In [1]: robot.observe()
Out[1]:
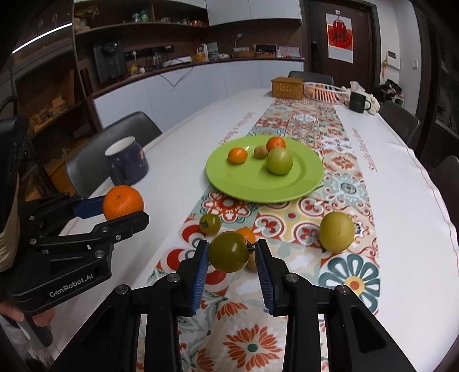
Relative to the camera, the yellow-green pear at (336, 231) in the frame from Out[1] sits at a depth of 17.0 cm.
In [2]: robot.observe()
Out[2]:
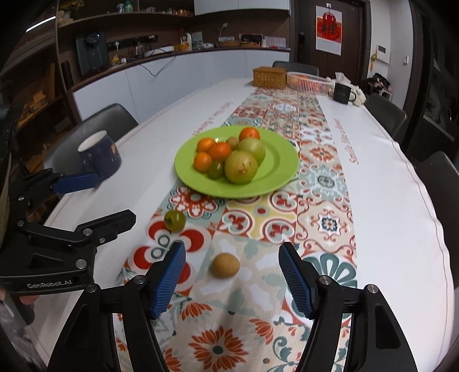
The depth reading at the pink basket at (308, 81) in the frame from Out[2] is 65.8 cm.
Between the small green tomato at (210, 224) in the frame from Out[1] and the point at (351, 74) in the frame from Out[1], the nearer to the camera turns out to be the small green tomato at (210, 224) in the frame from Out[1].
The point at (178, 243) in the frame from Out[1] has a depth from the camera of 22.9 cm.
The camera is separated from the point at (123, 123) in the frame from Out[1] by 47.4 cm.
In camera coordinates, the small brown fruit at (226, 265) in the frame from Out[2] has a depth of 17.0 cm.
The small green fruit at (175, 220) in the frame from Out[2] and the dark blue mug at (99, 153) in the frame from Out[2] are 23.4 cm apart.
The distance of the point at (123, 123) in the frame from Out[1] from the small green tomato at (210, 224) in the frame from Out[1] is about 50.7 cm.
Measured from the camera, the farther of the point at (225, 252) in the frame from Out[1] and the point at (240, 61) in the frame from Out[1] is the point at (240, 61) in the frame from Out[1].
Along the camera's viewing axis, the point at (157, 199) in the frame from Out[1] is 30.3 cm out.
